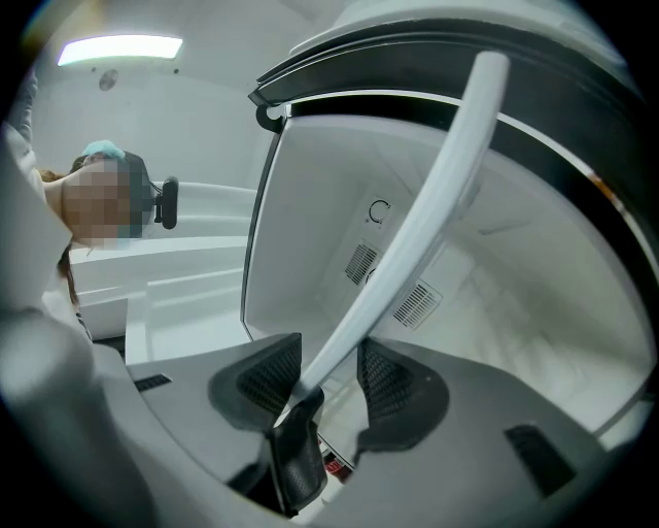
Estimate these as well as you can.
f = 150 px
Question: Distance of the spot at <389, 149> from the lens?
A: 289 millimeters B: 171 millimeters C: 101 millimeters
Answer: C: 101 millimeters

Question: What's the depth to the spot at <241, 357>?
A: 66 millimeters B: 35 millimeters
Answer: A: 66 millimeters

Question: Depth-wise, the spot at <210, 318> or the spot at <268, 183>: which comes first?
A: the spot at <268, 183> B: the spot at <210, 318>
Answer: A: the spot at <268, 183>

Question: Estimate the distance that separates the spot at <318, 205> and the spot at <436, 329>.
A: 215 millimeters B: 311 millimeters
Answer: B: 311 millimeters

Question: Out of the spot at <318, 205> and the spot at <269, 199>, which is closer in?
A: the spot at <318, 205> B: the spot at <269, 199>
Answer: B: the spot at <269, 199>

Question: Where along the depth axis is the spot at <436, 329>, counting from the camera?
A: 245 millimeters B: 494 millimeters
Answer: A: 245 millimeters

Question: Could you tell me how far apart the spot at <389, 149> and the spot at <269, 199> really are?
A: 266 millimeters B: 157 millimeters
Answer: B: 157 millimeters

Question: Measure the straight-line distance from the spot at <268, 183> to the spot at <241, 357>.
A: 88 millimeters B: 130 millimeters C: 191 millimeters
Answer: C: 191 millimeters

